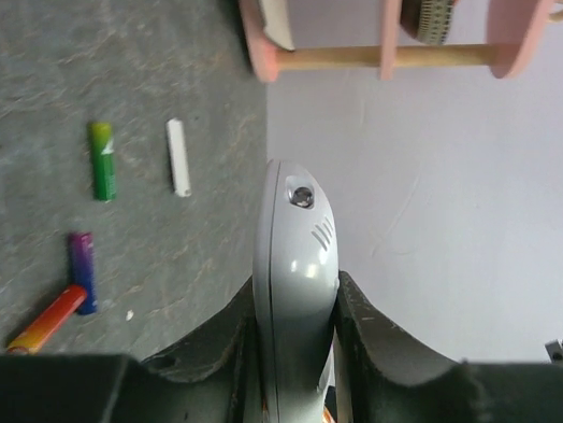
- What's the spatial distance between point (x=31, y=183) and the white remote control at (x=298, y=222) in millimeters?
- About 152 millimeters
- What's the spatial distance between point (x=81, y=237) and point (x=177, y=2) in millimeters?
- About 230 millimeters
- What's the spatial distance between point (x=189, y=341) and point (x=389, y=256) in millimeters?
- About 700 millimeters
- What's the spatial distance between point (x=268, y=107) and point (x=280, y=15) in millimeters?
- About 198 millimeters
